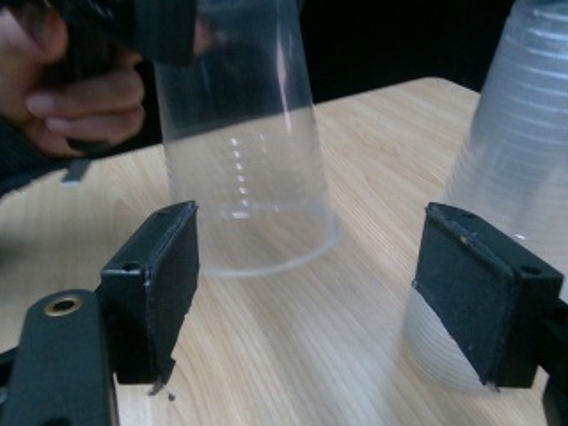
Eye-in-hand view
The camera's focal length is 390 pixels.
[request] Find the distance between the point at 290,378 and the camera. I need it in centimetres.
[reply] 22.1 cm
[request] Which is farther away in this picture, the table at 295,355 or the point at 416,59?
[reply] the point at 416,59
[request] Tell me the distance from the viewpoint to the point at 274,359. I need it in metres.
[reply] 0.231 m
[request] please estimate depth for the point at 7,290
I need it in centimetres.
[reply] 28.3 cm
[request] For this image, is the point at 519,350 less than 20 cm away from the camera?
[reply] yes
